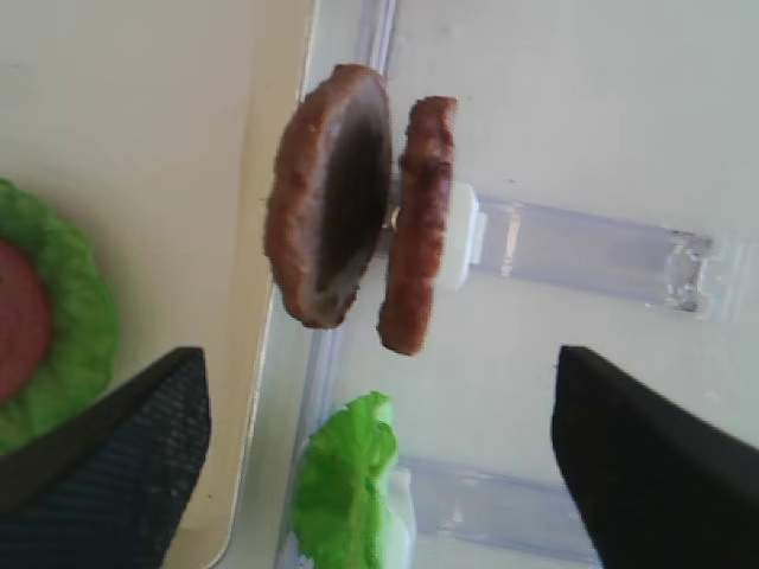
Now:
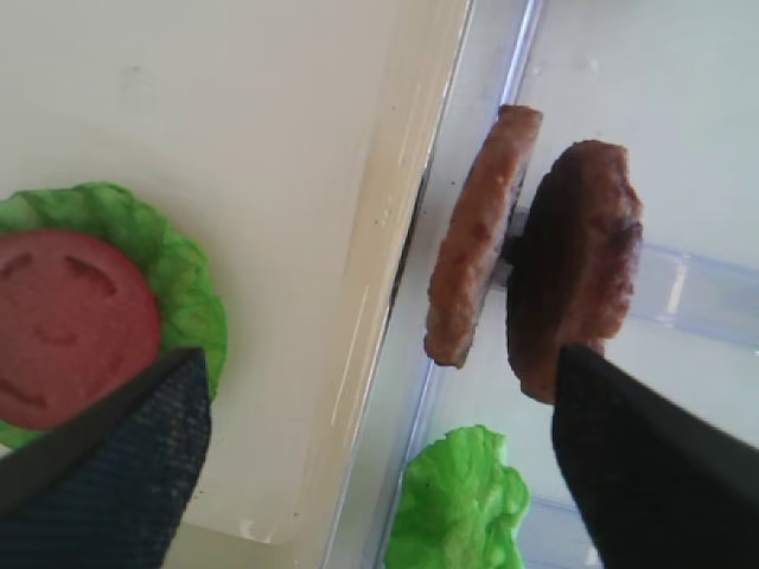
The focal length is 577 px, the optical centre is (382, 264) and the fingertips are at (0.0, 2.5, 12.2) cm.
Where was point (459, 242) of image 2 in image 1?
[280, 193]
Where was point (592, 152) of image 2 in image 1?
[421, 105]
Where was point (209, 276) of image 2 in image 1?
[94, 261]
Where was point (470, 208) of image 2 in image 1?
[287, 159]
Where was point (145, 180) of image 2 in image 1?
[29, 174]
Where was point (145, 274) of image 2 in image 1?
[33, 262]
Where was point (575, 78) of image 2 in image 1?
[439, 43]
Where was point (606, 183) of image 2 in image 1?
[420, 129]
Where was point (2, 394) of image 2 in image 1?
out of view
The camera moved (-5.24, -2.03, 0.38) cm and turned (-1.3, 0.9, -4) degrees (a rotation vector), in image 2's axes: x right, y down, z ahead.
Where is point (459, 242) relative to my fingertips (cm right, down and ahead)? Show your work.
In image 1: (280, 193)
Lens distortion: small
Corrected for the turn = (280, 193) rotated by (1.3, -0.9, 4) degrees = (276, 172)
Parallax in x = 276 − 459 = -183 px
Pixels from centre = 276 − 382 = -106 px
Depth = (focal length × move right − pixels from centre × move ahead) / parallax = (577 × (-5.24) − (-106) × 0.38) / (-183) = (-3023.48 − (-40.28)) / (-183) = -2983.2 / (-183) = 16.3 cm
Right of the camera = (x − centre x) × depth / focal length = (459 − 382) × 16.3 / 577 = 2.2 cm
Down from the camera = (y − centre y) × depth / focal length = (242 − 264) × 16.3 / 577 = -0.6 cm
Offset = (right, down, depth) − fingertips = (2.2, -0.6, 16.3) − (0.0, 2.5, 12.2) = (2.2, -3.1, 4.1) cm
Between the fingers? no
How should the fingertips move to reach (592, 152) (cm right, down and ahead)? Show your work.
In image 1: (421, 105)
Lens distortion: small
Corrected for the turn = (421, 105) rotated by (1.3, -0.9, 4) degrees = (424, 94)
Parallax in x = 424 − 592 = -168 px
Pixels from centre = 424 − 382 = 42 px
Depth = (focal length × move right − pixels from centre × move ahead) / parallax = (577 × (-5.24) − 42 × 0.38) / (-168) = (-3023.48 − 15.96) / (-168) = -3039.44 / (-168) = 18.1 cm
Right of the camera = (x − centre x) × depth / focal length = (592 − 382) × 18.1 / 577 = 6.6 cm
Down from the camera = (y − centre y) × depth / focal length = (152 − 264) × 18.1 / 577 = -3.5 cm
Offset = (right, down, depth) − fingertips = (6.6, -3.5, 18.1) − (0.0, 2.5, 12.2) = (6.6, -6.0, 5.9) cm
Between the fingers? no
